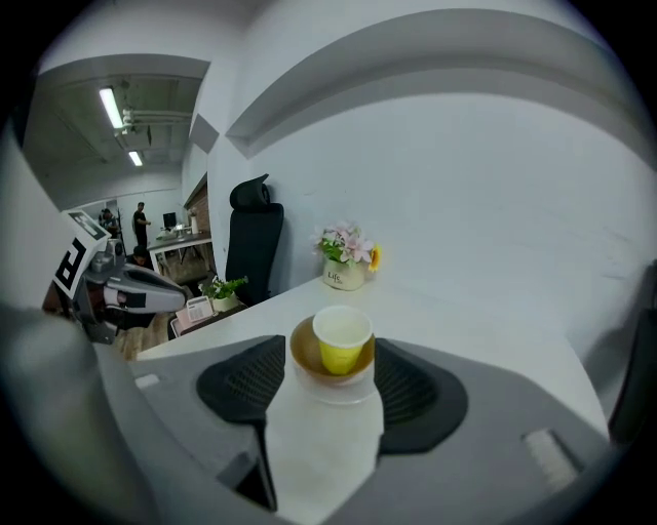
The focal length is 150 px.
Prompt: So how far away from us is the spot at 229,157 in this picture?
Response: The camera is 29.8 inches from the spot at 229,157.

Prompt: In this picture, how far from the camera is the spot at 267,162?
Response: It's roughly 28.0 inches from the lens.

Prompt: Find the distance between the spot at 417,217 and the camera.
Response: The depth is 14.6 inches.

